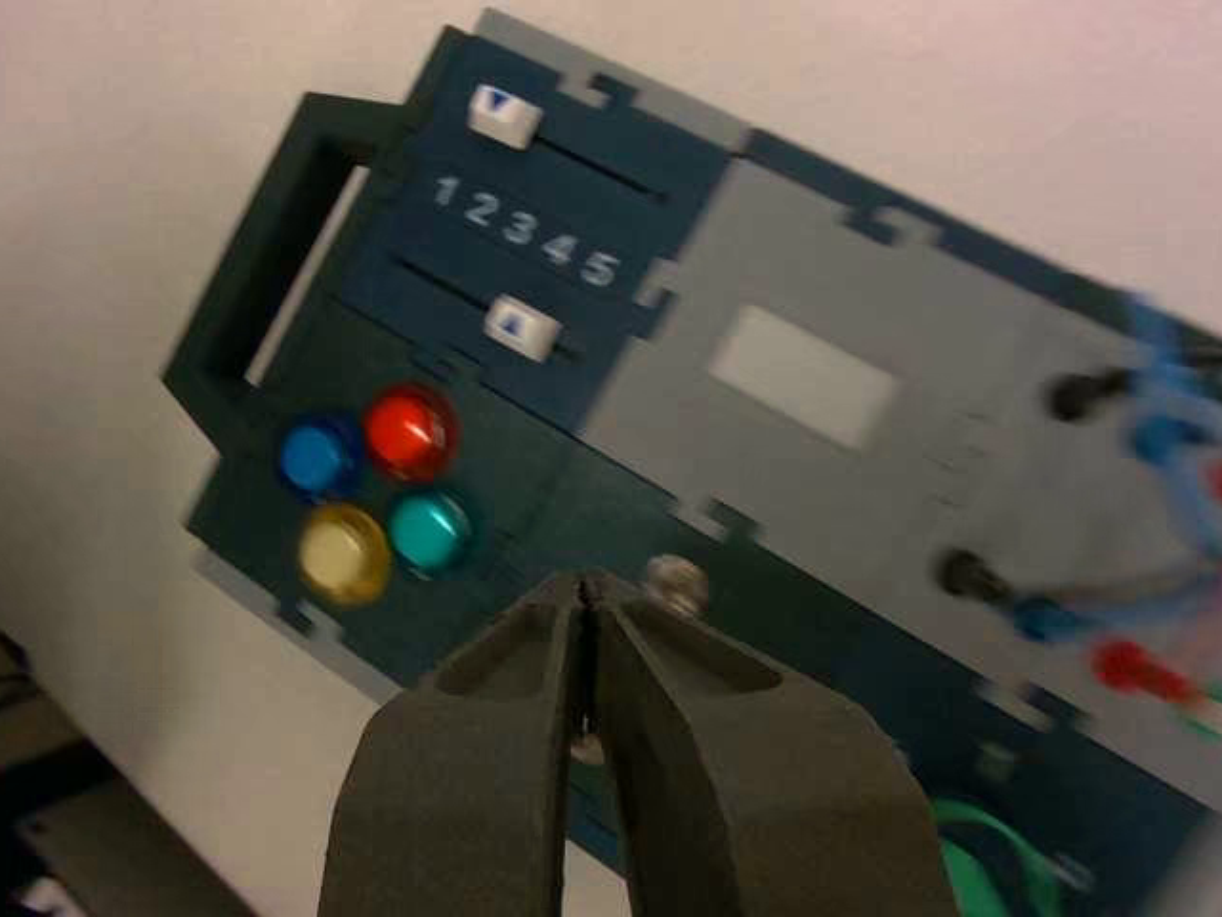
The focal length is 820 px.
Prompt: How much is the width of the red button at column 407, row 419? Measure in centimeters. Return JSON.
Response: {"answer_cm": 2.9}

